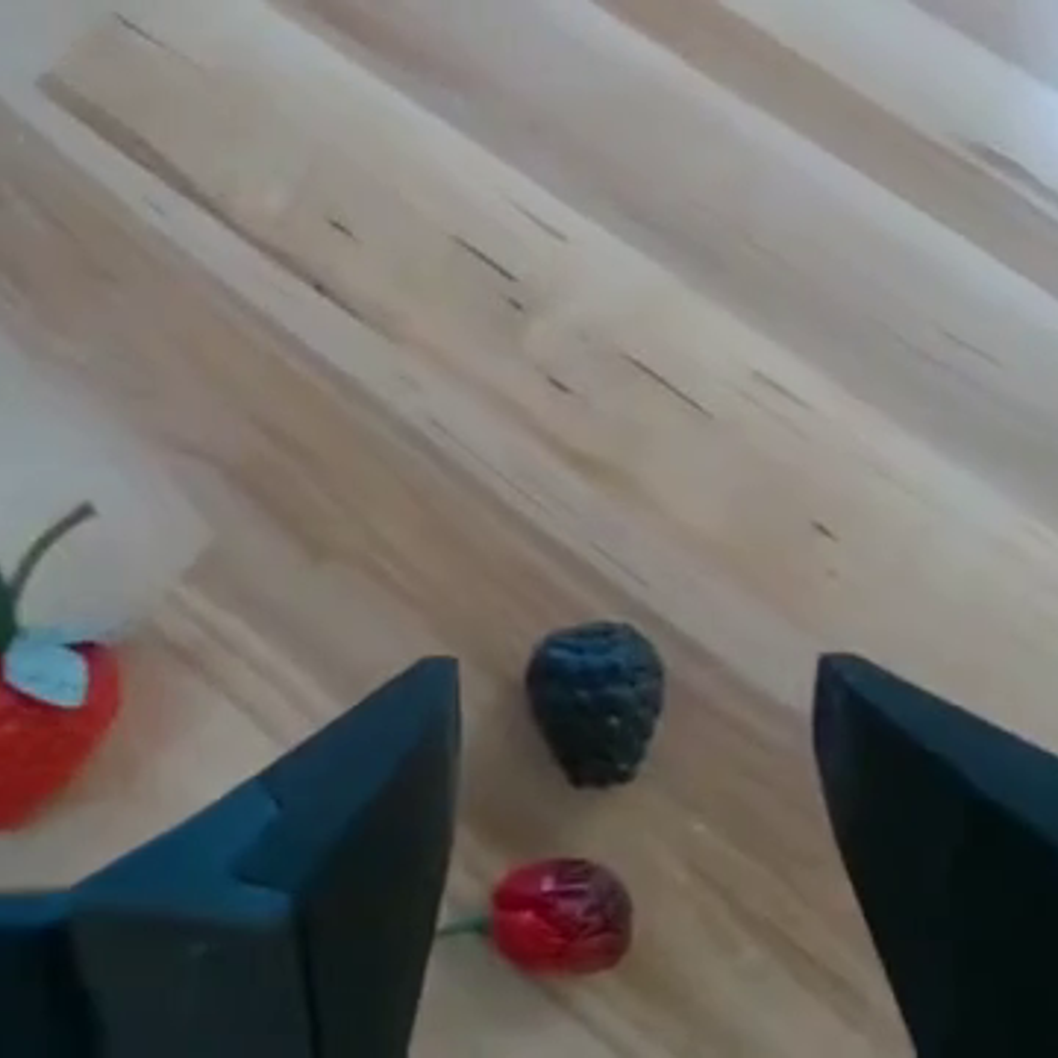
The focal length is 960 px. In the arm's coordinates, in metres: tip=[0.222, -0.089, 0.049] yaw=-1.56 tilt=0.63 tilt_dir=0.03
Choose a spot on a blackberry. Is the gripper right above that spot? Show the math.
Blackberry: at (601, 700)
Spot straight below the gripper: (628, 728)
Offset right in the picture ≈ -0.005 m
Offset up in the picture ≈ 0.004 m
Picture right, in the arm's axes = (cos(yaw), sin(yaw)) = (cos(-1.56), sin(-1.56)) = (0.011, -1.000)
Picture up, in the arm's axes = (-sin(yaw), cos(yaw)) = (1.000, 0.011)
Move = offset right * picture right + offset up * picture up = -0.005 * (0.011, -1.000) + 0.004 * (1.000, 0.011) = (0.004, 0.005) m
Target = tip + move = (0.222, -0.089) + (0.004, 0.005) = (0.226, -0.084) m
Distance to move = sqrt(0.004^2 + 0.005^2) = 0.006 m
Lined up (within 0.02 m)? 0.006 < 0.02, so yes
